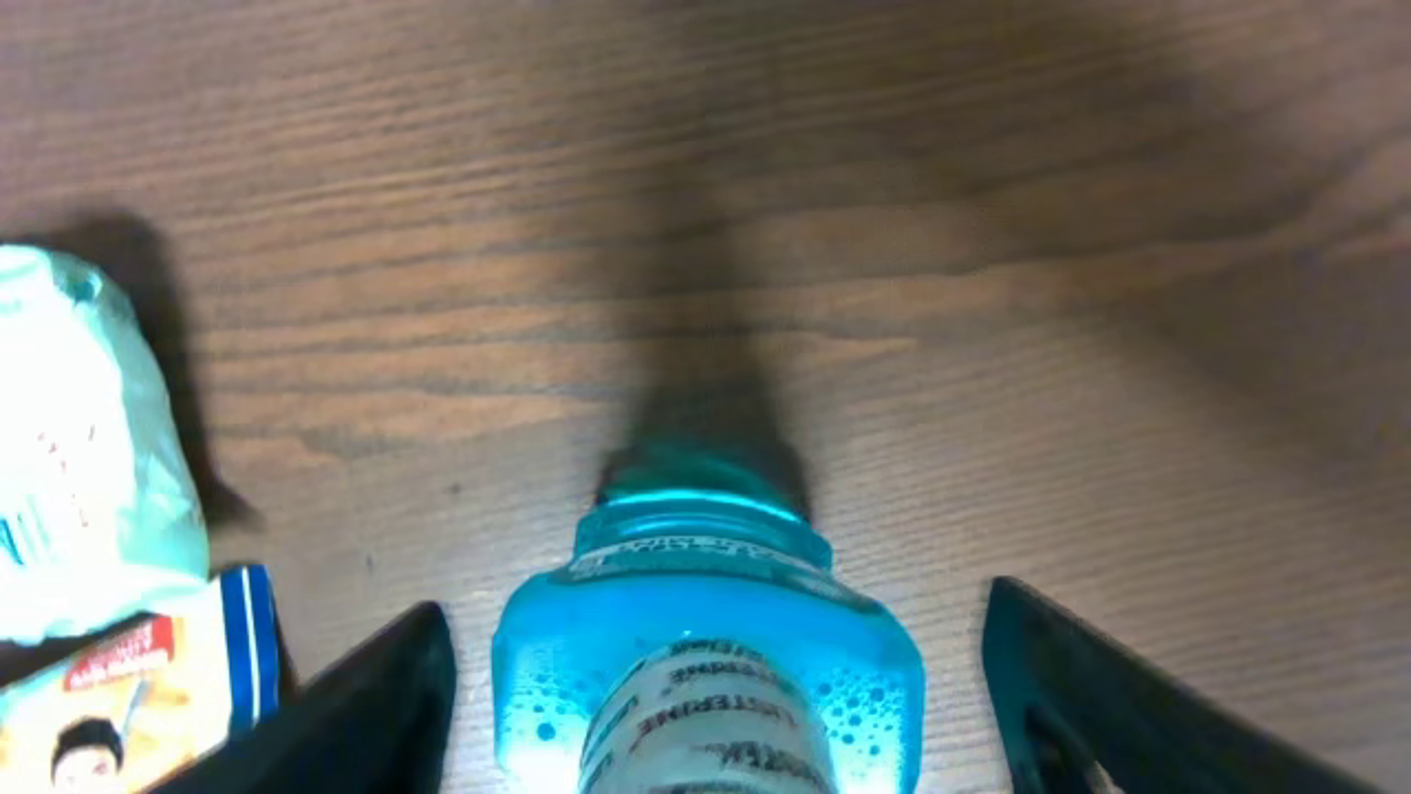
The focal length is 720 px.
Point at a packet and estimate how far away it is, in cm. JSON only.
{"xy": [104, 552], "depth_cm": 20.3}
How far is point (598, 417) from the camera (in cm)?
24.2
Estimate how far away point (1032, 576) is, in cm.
24.1
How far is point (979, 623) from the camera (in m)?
0.24
